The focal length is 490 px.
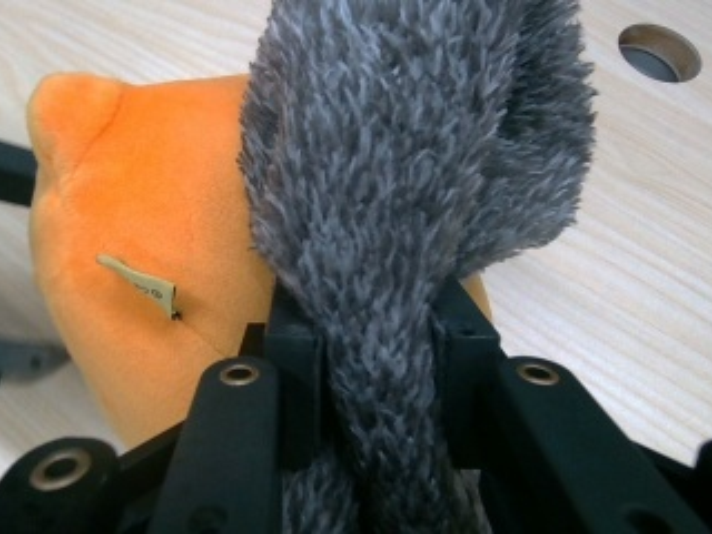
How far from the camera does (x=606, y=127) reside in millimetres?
276

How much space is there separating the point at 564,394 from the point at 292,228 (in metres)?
0.046

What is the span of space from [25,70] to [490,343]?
0.917ft

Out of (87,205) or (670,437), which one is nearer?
(87,205)

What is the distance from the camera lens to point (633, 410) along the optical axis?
20.8cm

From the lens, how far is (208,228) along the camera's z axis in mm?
98

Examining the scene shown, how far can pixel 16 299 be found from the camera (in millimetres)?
190

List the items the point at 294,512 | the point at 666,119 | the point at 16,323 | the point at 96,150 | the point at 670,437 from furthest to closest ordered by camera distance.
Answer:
1. the point at 666,119
2. the point at 670,437
3. the point at 16,323
4. the point at 96,150
5. the point at 294,512

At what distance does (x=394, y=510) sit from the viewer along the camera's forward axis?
0.077 metres

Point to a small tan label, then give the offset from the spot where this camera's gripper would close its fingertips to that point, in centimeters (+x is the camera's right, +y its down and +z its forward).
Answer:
(136, 281), offset (-4.4, -0.4, -1.8)

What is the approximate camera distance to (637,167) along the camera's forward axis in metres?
0.266

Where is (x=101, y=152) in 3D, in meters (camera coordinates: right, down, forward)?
(-0.059, -0.027, 0.107)

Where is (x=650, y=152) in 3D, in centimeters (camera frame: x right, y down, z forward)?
(15.8, -6.2, 27.2)

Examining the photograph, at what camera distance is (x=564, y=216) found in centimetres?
10.7

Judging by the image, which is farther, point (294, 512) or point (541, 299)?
point (541, 299)

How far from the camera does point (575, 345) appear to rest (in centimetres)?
21.7

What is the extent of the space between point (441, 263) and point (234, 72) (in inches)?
8.74

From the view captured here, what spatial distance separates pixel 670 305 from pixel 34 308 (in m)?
0.280
